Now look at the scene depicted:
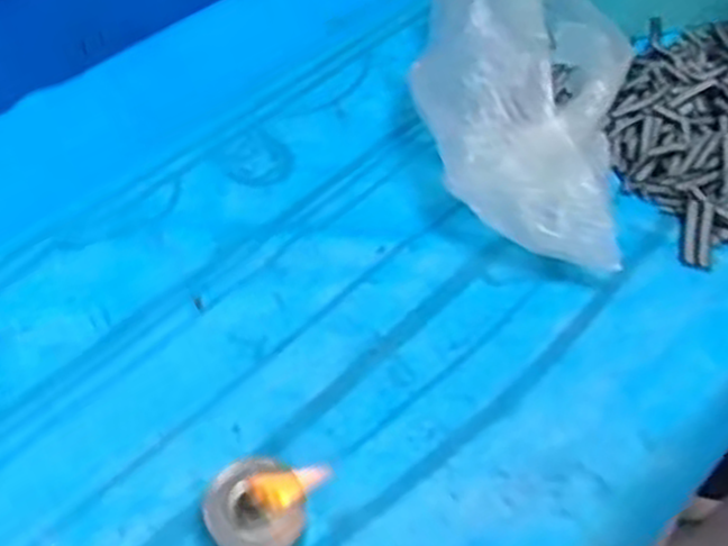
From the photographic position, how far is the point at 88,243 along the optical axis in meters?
0.720

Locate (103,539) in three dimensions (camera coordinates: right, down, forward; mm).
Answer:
(-163, 166, 566)

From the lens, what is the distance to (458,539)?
0.575m

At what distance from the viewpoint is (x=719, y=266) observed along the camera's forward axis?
27.11 inches

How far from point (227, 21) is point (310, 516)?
0.547m

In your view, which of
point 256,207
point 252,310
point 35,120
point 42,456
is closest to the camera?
point 42,456

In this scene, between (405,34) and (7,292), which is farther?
(405,34)

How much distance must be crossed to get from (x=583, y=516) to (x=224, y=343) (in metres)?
0.269

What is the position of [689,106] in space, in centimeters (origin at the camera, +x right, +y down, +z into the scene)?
(27.6, -14.3, 77.4)

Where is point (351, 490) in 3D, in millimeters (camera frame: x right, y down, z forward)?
(-9, 138, 589)

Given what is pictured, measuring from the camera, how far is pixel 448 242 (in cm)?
72.1

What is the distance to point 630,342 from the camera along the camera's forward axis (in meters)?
0.661

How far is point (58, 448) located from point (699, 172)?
1.716 ft

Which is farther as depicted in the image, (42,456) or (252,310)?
(252,310)

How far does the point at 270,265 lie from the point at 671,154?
1.086ft

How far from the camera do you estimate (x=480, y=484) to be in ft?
1.955

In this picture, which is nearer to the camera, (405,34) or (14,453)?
(14,453)

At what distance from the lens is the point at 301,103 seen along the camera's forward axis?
2.738ft

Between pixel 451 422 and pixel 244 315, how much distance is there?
17.2cm

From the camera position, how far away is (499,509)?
0.586m

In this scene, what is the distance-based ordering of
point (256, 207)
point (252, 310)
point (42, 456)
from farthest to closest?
1. point (256, 207)
2. point (252, 310)
3. point (42, 456)

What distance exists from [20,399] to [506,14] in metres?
0.502

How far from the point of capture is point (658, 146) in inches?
28.83
